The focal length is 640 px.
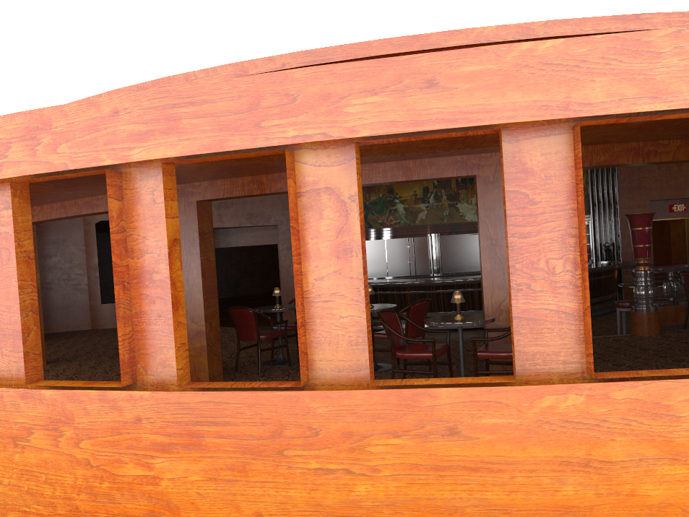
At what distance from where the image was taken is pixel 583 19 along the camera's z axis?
20.2ft

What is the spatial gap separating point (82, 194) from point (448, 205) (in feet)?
32.4

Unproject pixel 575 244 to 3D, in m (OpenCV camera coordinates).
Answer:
(1.34, -0.08, 3.71)

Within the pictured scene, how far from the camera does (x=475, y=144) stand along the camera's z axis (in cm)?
555

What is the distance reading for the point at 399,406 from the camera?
3.69 m

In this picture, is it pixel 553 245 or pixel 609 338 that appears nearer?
pixel 553 245

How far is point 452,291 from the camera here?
505 inches

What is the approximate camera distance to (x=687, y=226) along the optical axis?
54.8 feet

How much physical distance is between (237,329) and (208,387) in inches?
148

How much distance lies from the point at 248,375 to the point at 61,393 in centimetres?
330

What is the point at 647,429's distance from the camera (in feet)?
11.5

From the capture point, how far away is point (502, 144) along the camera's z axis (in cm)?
375

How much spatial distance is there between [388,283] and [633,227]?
5542 millimetres

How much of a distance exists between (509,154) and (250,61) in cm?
395

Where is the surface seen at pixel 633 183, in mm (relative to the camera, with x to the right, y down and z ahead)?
(6979, -1821, 15376)

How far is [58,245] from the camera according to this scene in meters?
13.8

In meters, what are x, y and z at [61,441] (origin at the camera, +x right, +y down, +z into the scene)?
(-1.92, 1.24, 4.37)

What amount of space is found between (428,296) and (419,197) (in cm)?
349

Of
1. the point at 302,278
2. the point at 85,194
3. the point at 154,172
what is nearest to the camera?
the point at 302,278

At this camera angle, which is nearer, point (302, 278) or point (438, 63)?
point (438, 63)

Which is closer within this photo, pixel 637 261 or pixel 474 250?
pixel 637 261

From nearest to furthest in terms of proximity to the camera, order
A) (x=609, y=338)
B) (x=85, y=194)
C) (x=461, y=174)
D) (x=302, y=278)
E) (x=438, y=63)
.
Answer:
(x=438, y=63)
(x=302, y=278)
(x=461, y=174)
(x=85, y=194)
(x=609, y=338)

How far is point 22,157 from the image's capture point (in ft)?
14.4
